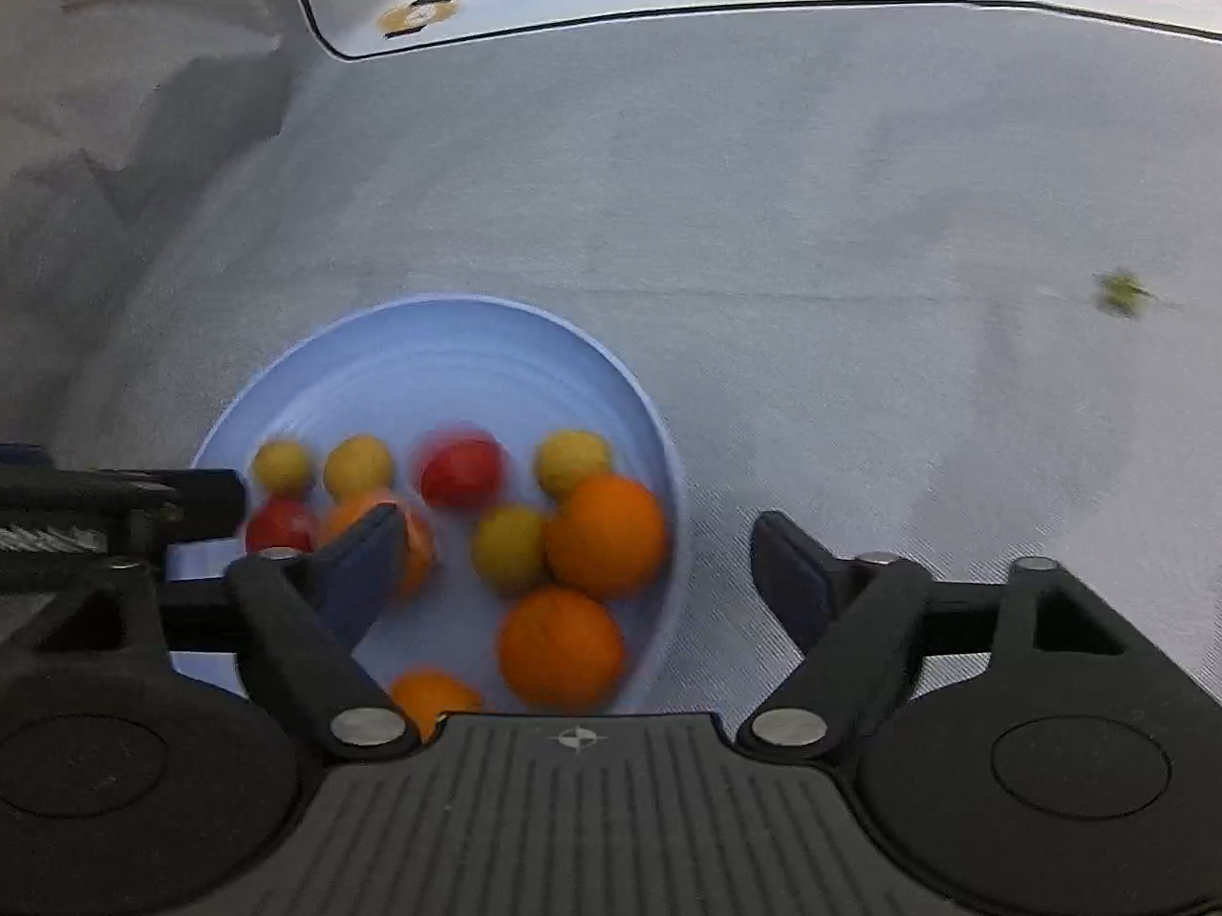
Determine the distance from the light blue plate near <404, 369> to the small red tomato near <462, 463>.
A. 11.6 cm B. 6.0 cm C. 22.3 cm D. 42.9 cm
B. 6.0 cm
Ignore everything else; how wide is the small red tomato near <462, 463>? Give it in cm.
3.0 cm.
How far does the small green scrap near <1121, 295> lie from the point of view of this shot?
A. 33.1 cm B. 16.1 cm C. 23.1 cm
C. 23.1 cm
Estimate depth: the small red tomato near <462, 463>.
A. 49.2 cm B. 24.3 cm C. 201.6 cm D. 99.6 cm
B. 24.3 cm
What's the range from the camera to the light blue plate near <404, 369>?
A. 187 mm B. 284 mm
B. 284 mm
